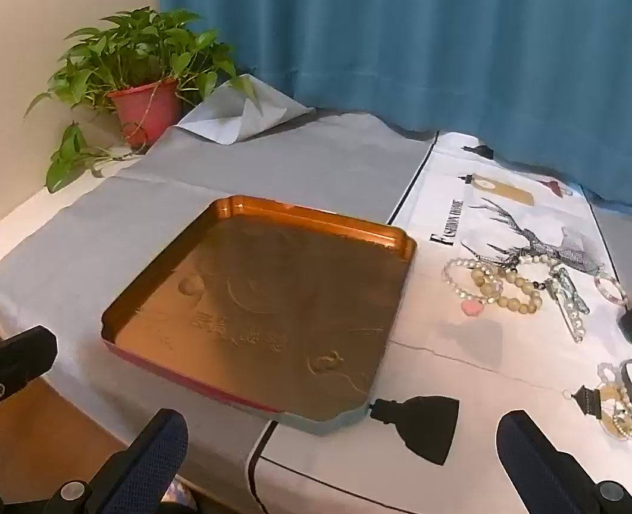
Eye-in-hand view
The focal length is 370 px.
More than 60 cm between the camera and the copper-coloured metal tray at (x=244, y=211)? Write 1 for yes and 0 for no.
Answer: 0
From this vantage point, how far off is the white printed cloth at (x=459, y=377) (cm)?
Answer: 26.0 cm
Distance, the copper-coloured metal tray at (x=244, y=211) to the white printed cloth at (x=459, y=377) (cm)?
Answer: 31.8 cm
